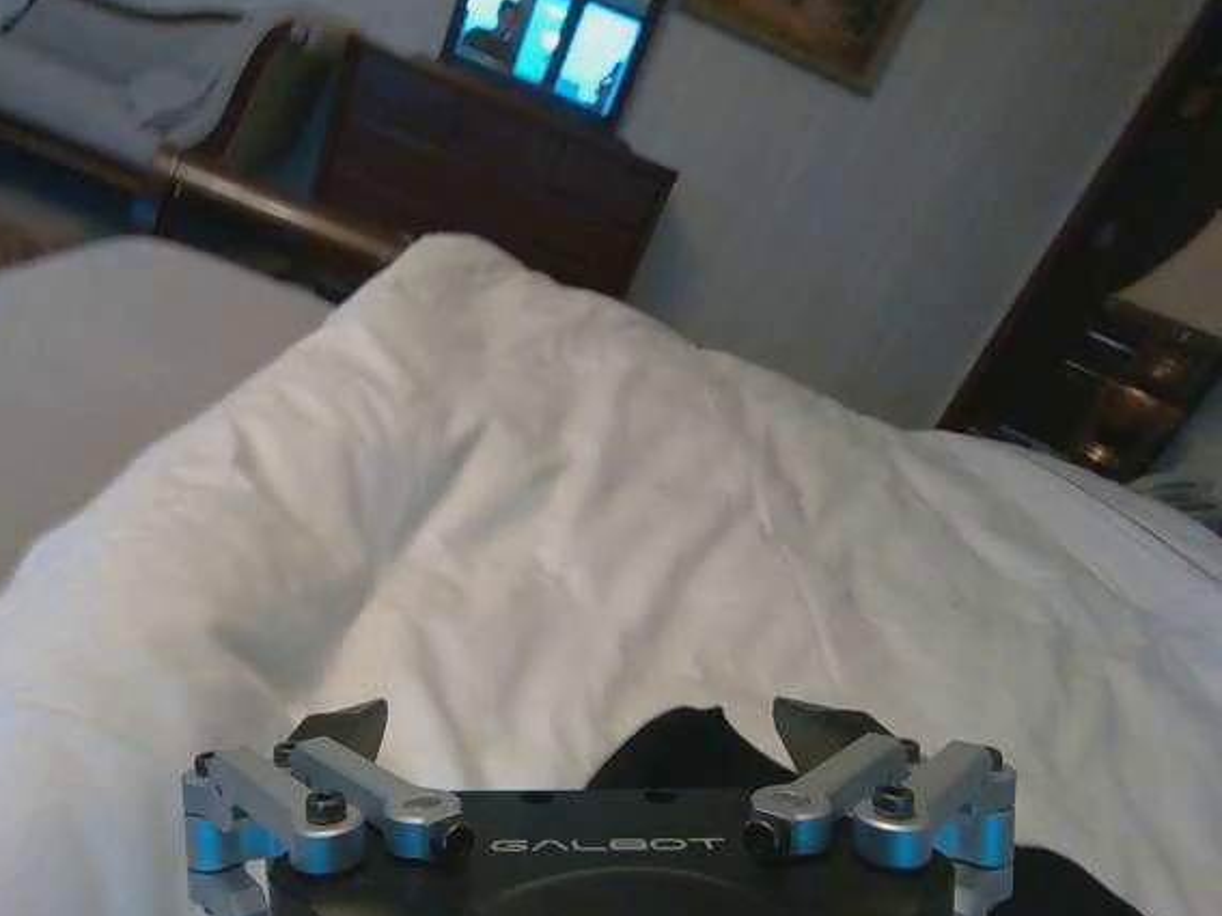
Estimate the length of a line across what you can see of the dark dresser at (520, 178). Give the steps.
Actual span ≈ 113.8 cm
Edge pixels: (333, 120), (656, 221)
Span in the image = √((656 − 333)² + (221 − 120)²) = 338 px
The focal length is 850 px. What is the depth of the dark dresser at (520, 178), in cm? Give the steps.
Distance from the camera = focal length × actual span ÷ span in the image = 850 × 113.8 ÷ 338 = 286.2 cm
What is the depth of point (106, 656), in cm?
30.7
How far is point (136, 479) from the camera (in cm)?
45.5
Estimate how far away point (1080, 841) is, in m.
0.546
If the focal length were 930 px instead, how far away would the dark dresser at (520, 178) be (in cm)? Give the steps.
Distance from the camera = focal length × actual span ÷ span in the image = 930 × 113.8 ÷ 338 = 313.1 cm
